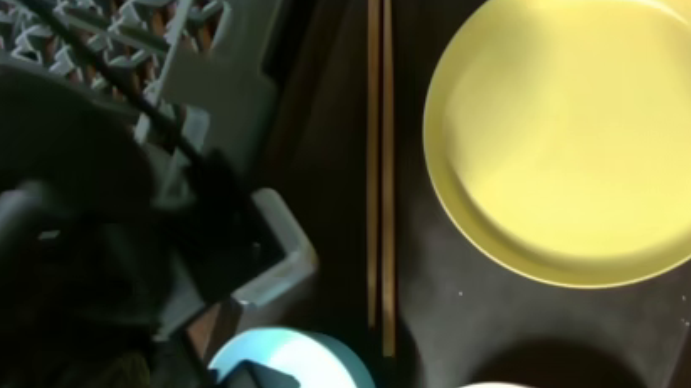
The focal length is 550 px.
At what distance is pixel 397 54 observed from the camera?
1.207 ft

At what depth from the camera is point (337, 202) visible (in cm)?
37.8

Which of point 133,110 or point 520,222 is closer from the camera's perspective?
point 520,222

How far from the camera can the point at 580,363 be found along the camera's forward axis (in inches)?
11.72

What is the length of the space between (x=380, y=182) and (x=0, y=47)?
0.382 meters

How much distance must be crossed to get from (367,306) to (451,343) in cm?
6.1

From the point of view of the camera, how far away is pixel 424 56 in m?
0.359

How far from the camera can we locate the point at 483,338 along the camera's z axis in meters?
0.325

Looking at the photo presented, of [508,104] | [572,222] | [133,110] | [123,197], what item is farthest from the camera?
[133,110]

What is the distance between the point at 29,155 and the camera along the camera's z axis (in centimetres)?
16.5

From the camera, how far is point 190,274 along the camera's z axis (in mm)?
249

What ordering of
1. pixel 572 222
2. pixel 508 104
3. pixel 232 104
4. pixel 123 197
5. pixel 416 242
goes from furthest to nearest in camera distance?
pixel 232 104 > pixel 416 242 > pixel 508 104 > pixel 572 222 > pixel 123 197

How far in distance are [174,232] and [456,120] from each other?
18.1 centimetres

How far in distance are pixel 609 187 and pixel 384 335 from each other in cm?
16.6

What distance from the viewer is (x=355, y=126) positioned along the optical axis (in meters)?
0.377

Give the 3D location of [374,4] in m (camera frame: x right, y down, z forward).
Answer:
(0.020, -0.130, 0.375)

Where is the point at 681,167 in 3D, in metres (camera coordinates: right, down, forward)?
(0.186, -0.015, 0.281)

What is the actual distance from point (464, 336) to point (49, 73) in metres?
0.406

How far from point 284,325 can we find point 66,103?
0.234 m

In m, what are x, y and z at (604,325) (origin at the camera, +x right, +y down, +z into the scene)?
(0.147, 0.075, 0.294)

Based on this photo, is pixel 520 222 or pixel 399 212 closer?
pixel 520 222

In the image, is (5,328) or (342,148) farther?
(342,148)

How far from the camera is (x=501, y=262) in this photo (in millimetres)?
308
